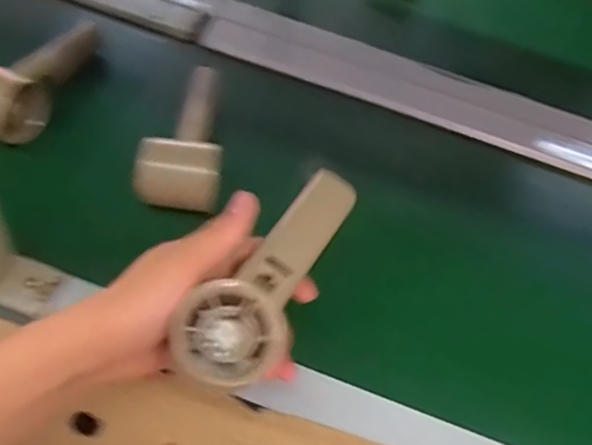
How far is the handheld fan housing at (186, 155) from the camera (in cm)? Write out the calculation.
Edge pixels: (200, 66), (190, 211)
True size ≈ 13.0 cm
Size in pixels = √((200 - 190)² + (211 - 66)²) = 145 px
Focal length ≈ 570 px
Distance = focal length × true size / size in pixels = 570 × 13.0 / 145 = 51.1 cm
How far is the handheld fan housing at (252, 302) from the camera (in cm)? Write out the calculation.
Edge pixels: (174, 368), (356, 194)
True size ≈ 15.3 cm
Size in pixels = √((356 - 174)² + (368 - 194)²) = 252 px
Distance = focal length × true size / size in pixels = 570 × 15.3 / 252 = 34.6 cm
